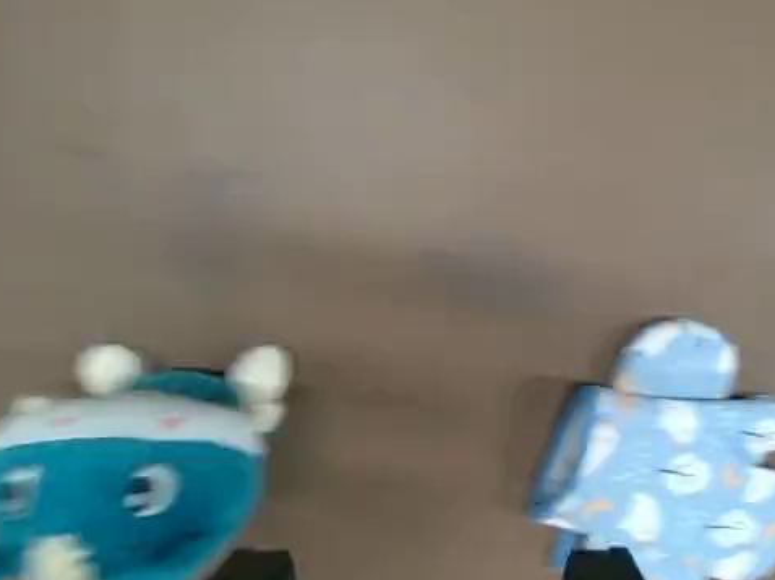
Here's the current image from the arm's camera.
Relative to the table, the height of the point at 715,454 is 3.2 cm.
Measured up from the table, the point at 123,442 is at 15.7 cm.
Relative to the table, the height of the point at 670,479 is 3.5 cm.
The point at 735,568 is 3.0 cm above the table.
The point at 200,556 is 17.2 cm above the table.
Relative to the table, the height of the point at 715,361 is 2.0 cm.
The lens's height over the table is 47.2 cm.
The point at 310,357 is 0.0 cm above the table.
